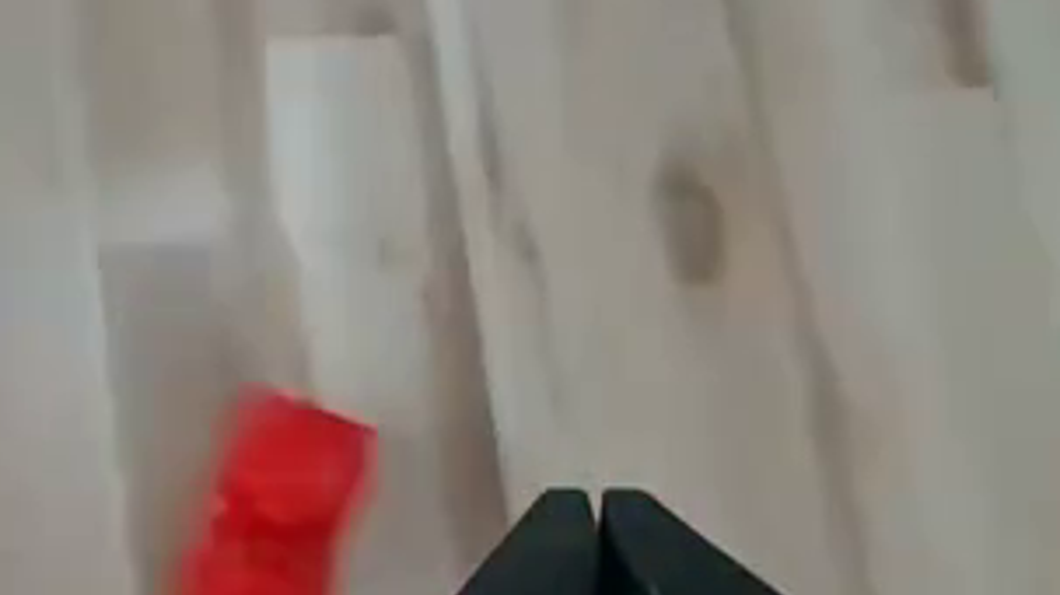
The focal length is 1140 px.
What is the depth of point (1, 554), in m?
0.239
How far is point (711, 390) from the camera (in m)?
0.299
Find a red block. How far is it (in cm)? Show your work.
Location: (267, 544)
Opposite edges: (194, 528), (334, 572)
Span in pixels = sqrt((334 - 194)^2 + (572 - 528)^2) = 147 px
Real span ≈ 3.2 cm
Distance = focal length * real span / span in pixels = 1140 * 3.2 / 147 = 24.8 cm
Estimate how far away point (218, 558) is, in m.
0.243
